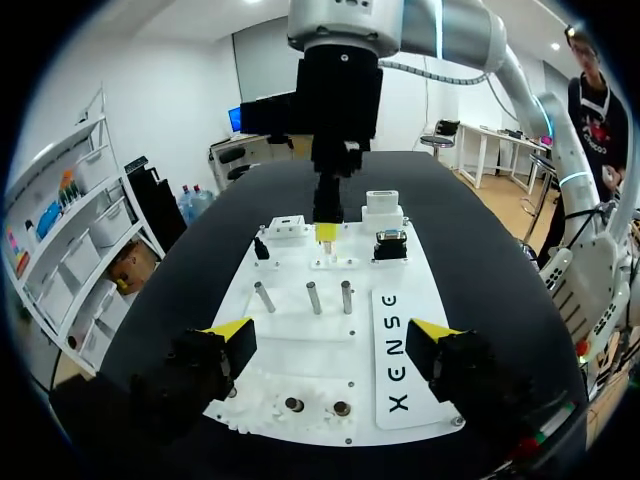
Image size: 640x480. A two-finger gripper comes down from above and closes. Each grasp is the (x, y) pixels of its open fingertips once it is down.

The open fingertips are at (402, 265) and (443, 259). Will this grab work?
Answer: No

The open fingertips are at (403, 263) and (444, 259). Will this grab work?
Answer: No

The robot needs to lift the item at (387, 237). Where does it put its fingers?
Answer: [[368, 258], [409, 249]]

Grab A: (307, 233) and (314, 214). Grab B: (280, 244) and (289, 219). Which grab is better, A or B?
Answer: B

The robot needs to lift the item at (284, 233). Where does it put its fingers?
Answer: [[265, 230], [314, 228]]

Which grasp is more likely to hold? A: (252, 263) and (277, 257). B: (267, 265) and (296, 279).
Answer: A

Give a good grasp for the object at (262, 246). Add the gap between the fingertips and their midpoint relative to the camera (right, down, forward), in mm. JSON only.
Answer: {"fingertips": [[248, 262], [281, 254]], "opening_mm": 47, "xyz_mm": [-86, 19, 270]}

